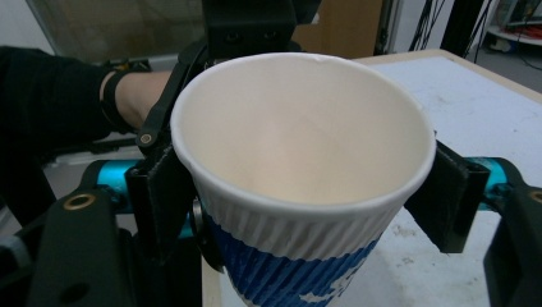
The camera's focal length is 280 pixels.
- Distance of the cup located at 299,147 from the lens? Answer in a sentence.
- It's about 10.5 cm away.
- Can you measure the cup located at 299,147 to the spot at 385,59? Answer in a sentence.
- The distance is about 59.5 cm.
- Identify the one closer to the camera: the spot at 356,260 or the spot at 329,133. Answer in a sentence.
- The spot at 356,260 is nearer the lens.
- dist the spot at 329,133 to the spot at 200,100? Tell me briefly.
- Somewhere around 4.7 cm.
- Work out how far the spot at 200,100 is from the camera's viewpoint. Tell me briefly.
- Depth: 8.5 cm.
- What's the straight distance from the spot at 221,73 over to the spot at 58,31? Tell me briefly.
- Roughly 242.3 cm.
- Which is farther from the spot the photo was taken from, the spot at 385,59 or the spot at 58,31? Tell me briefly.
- Farther: the spot at 58,31
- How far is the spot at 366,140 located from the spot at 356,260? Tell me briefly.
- 4.0 cm
